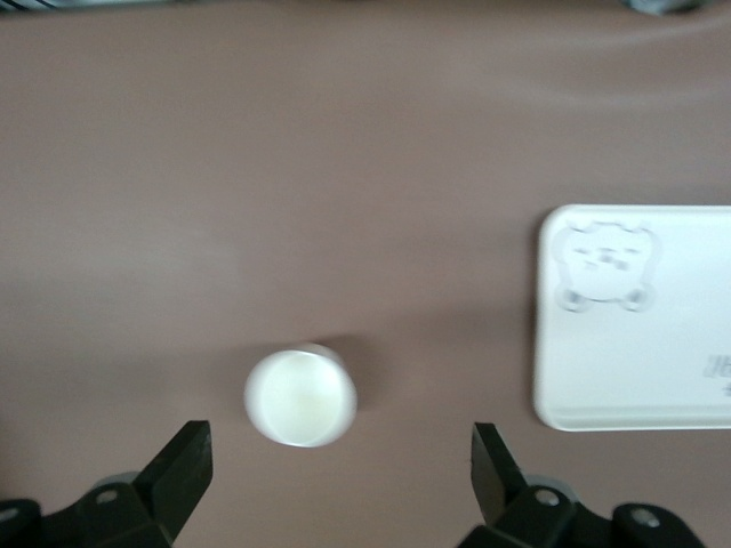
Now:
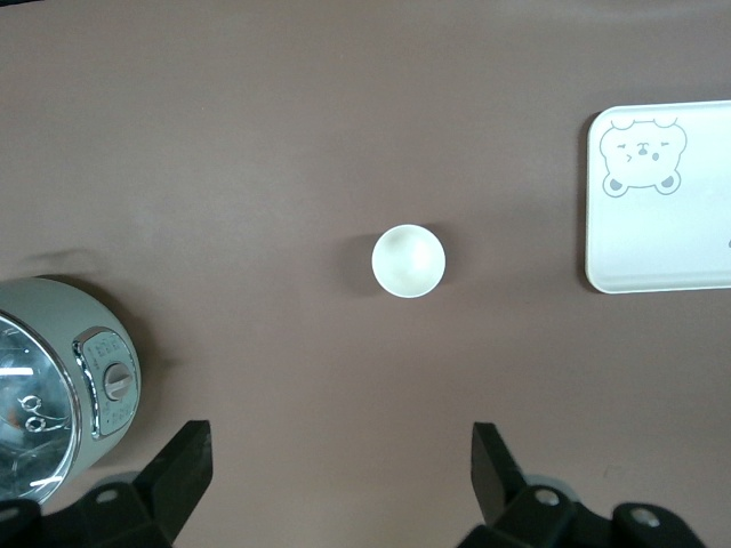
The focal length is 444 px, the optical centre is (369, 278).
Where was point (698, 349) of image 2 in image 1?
[673, 502]
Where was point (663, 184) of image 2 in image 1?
[629, 299]
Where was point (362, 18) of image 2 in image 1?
[268, 81]
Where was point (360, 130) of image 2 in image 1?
[260, 215]
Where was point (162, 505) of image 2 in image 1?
on the gripper
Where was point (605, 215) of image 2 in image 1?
[560, 333]
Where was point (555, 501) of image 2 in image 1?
on the gripper
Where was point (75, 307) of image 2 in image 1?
out of view
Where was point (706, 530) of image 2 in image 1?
out of view
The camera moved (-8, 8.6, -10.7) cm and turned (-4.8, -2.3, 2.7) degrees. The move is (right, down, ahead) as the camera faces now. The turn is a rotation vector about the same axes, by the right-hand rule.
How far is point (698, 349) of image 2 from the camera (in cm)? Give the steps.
Match in image 1: (673, 502)
Lens distortion: small
Without the rotation = (673, 502) rotated by (4.8, 2.3, -2.7) degrees = (697, 448)
Parallax in y = 448 - 349 = 99 px
Pixels from centre = 448 - 278 = 170 px
Depth = (focal length * move down - pixels from centre * move ahead) / parallax = (444 * 8.6 - 170 * (-10.7)) / 99 = (3818.4 - (-1819)) / 99 = 5637.4 / 99 = 56.9 cm
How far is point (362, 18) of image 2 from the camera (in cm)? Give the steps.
Match in image 1: (268, 81)
Lens distortion: small
Without the rotation = (268, 81) rotated by (4.8, 2.3, -2.7) degrees = (272, 42)
Parallax in x = 272 - 362 = -90 px
Pixels from centre = 272 - 369 = -97 px
Depth = (focal length * move right - pixels from centre * move ahead) / parallax = (444 * (-8) - (-97) * (-10.7)) / (-90) = (-3552 - 1037.9) / (-90) = -4589.9 / (-90) = 51.0 cm
